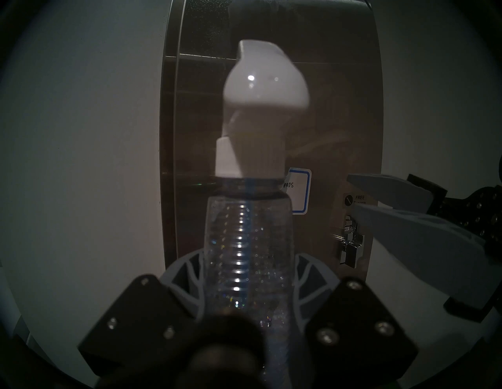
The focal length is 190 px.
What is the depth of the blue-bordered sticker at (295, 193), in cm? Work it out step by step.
Real span ≈ 5.9 cm
Edge pixels: (293, 214), (299, 168)
Span in pixels = sqrt((299 - 293)^2 + (214 - 168)^2) = 46 px
Distance = focal length * real span / span in pixels = 190 * 5.9 / 46 = 24.4 cm
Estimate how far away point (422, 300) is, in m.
0.457
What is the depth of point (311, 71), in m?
0.222
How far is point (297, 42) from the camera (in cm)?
21.0
